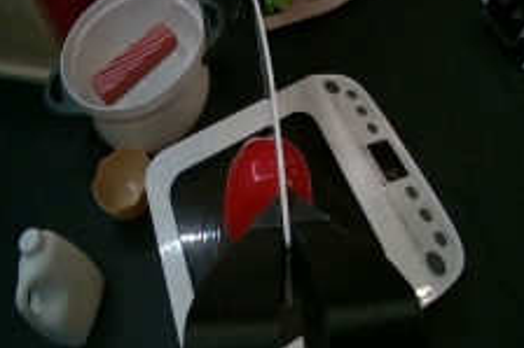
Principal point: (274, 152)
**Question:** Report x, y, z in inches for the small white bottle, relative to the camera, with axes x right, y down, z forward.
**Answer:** (-4.6, 2.2, 7.7)

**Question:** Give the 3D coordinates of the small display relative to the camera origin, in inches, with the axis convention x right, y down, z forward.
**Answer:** (2.8, 0.1, 9.2)

